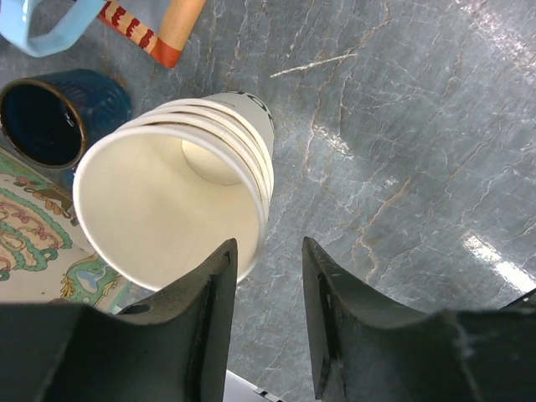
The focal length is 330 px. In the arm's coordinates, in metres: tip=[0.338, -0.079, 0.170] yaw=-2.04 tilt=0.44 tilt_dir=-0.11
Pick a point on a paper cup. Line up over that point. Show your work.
Paper cup: at (153, 218)
Going straight down, the gripper lands at: (300, 143)
Offset right in the picture ≈ -0.076 m
Offset up in the picture ≈ -0.012 m
Picture right, in the arm's axes = (cos(yaw), sin(yaw)) = (cos(-2.04), sin(-2.04)) = (-0.452, -0.892)
Picture up, in the arm's axes = (-sin(yaw), cos(yaw)) = (0.892, -0.452)
Move = offset right * picture right + offset up * picture up = -0.076 * (-0.452, -0.892) + (-0.012) * (0.892, -0.452) = (0.024, 0.073) m
Goal = tip + move = (0.338, -0.079) + (0.024, 0.073) = (0.362, -0.006) m
Distance to move = sqrt(0.024^2 + 0.073^2) = 0.077 m
Lined up to begin with (within 0.02 m)? 0.077 >= 0.02, so no
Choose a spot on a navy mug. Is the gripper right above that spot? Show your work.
Navy mug: at (54, 115)
Going straight down, the gripper lands at: (300, 143)
Offset right in the picture ≈ -0.202 m
Offset up in the picture ≈ 0.029 m
Picture right, in the arm's axes = (cos(yaw), sin(yaw)) = (cos(-2.04), sin(-2.04)) = (-0.452, -0.892)
Picture up, in the arm's axes = (-sin(yaw), cos(yaw)) = (0.892, -0.452)
Move = offset right * picture right + offset up * picture up = -0.202 * (-0.452, -0.892) + 0.029 * (0.892, -0.452) = (0.117, 0.167) m
Goal = tip + move = (0.338, -0.079) + (0.117, 0.167) = (0.455, 0.088) m
Distance to move = sqrt(0.117^2 + 0.167^2) = 0.204 m
Lined up (within 0.02 m)? 0.204 >= 0.02, so no
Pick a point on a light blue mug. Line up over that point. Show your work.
Light blue mug: at (62, 33)
Going straight down, the gripper lands at: (300, 143)
Offset right in the picture ≈ -0.152 m
Offset up in the picture ≈ 0.088 m
Picture right, in the arm's axes = (cos(yaw), sin(yaw)) = (cos(-2.04), sin(-2.04)) = (-0.452, -0.892)
Picture up, in the arm's axes = (-sin(yaw), cos(yaw)) = (0.892, -0.452)
Move = offset right * picture right + offset up * picture up = -0.152 * (-0.452, -0.892) + 0.088 * (0.892, -0.452) = (0.147, 0.096) m
Goal = tip + move = (0.338, -0.079) + (0.147, 0.096) = (0.485, 0.017) m
Distance to move = sqrt(0.147^2 + 0.096^2) = 0.176 m
Lined up to begin with (within 0.02 m)? 0.176 >= 0.02, so no
